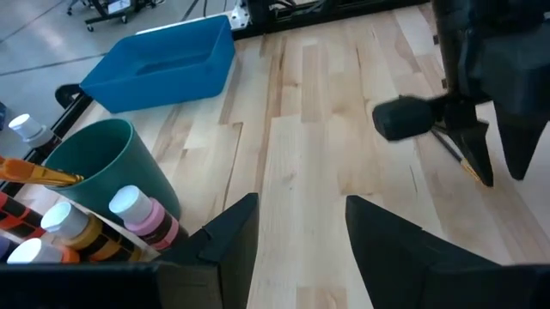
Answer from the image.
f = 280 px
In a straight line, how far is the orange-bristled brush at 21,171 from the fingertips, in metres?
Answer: approx. 0.206 metres
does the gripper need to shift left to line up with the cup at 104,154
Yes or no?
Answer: yes
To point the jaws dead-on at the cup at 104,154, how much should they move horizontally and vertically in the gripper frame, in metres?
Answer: 0.192 metres left / 0.041 metres down
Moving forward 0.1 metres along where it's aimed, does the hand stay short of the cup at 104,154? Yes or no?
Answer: yes
